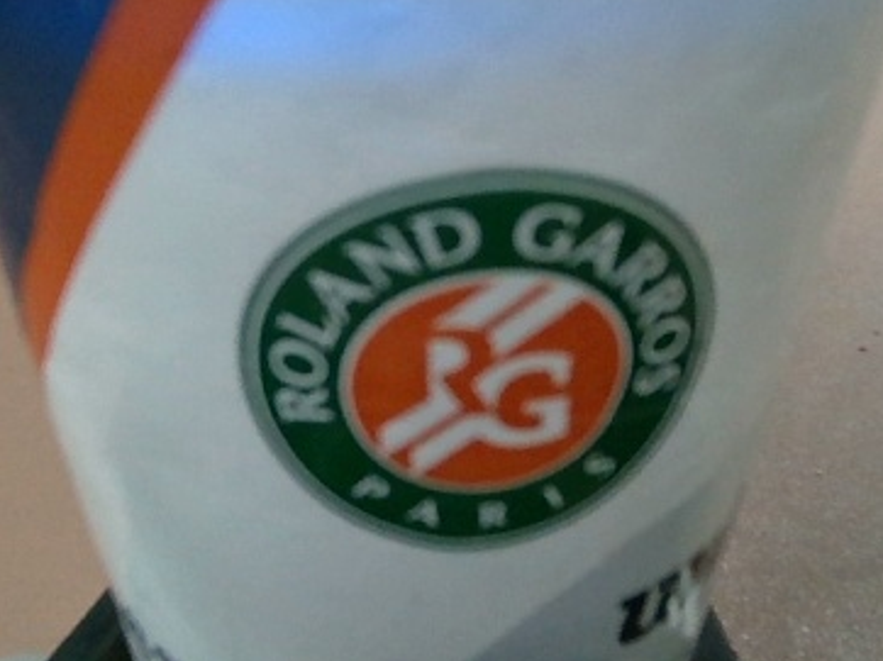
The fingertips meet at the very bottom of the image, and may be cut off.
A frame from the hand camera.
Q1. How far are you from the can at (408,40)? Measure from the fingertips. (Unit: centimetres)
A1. About 13.5 cm

